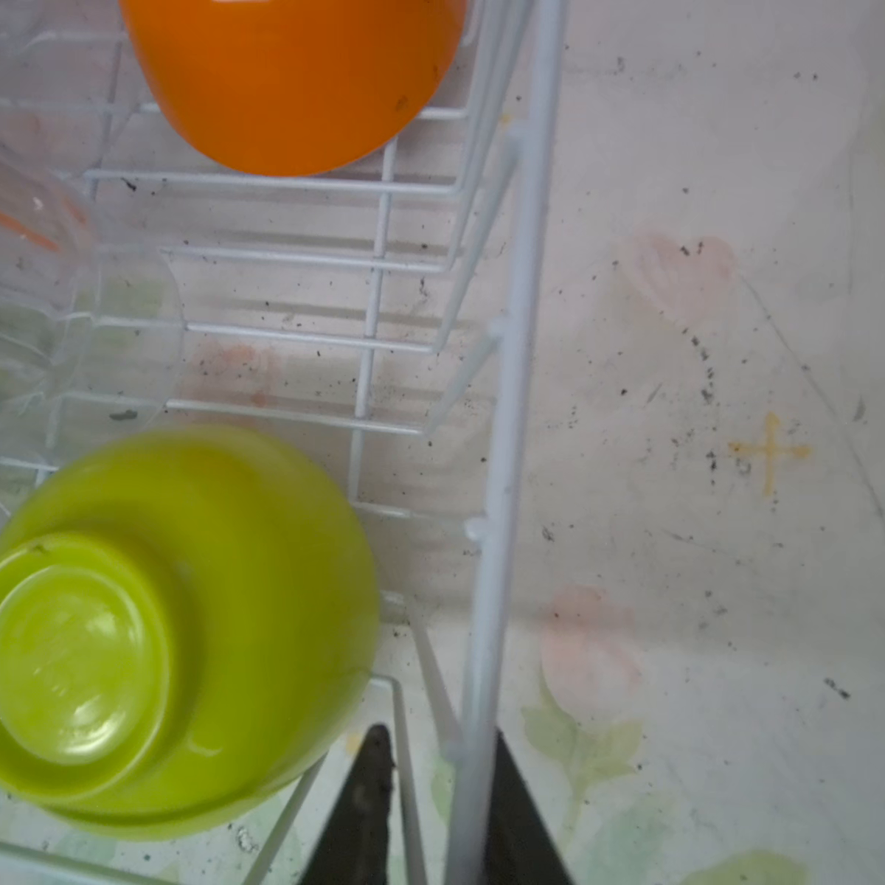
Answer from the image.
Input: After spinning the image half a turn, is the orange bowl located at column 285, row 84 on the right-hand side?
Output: yes
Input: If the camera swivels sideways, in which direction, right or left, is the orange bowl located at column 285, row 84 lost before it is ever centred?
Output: right
